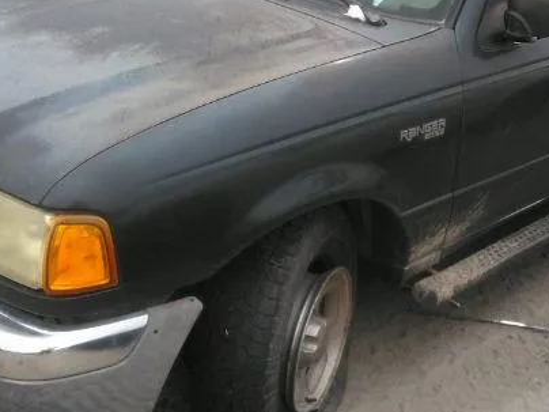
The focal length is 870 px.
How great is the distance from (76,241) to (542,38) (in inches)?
74.5

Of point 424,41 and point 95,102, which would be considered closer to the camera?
point 95,102

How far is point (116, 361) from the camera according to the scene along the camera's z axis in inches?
84.2

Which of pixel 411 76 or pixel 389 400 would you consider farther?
pixel 389 400

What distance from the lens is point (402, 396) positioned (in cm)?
315

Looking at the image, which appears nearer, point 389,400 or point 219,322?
point 219,322

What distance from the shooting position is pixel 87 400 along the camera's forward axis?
2153mm

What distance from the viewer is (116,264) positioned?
6.85 ft

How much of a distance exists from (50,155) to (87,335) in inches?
16.9

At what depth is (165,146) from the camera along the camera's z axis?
2115 mm

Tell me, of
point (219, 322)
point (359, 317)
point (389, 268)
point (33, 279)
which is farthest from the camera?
point (359, 317)

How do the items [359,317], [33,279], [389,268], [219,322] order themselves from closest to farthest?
1. [33,279]
2. [219,322]
3. [389,268]
4. [359,317]

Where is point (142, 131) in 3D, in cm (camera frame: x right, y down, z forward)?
(-32, -18, 212)

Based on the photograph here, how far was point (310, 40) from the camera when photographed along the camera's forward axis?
104 inches

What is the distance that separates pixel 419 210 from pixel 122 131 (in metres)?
1.11

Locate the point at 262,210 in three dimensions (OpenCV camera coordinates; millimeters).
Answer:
(-29, 10, 2299)

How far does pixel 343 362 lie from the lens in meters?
3.01

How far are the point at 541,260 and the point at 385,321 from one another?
106 cm

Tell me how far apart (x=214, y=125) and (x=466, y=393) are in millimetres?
1569

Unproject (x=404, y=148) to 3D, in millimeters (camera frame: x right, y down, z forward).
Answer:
(399, -175, 2638)

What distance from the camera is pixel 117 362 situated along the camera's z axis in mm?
2142

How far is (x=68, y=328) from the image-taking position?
2.12 metres

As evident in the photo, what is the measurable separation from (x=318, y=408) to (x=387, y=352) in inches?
23.9
